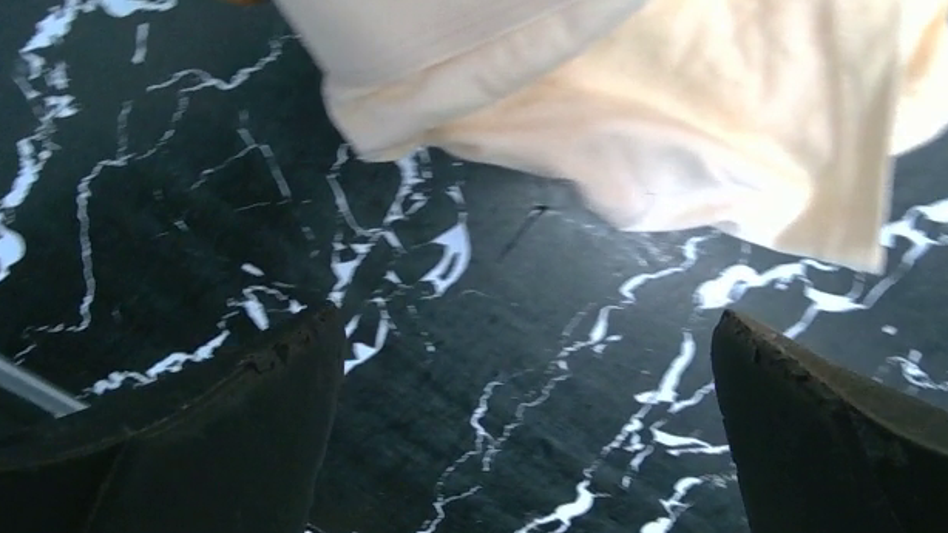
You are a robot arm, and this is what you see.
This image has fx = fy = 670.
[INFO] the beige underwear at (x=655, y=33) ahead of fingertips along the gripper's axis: 2.5 inches
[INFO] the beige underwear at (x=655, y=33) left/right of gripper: right
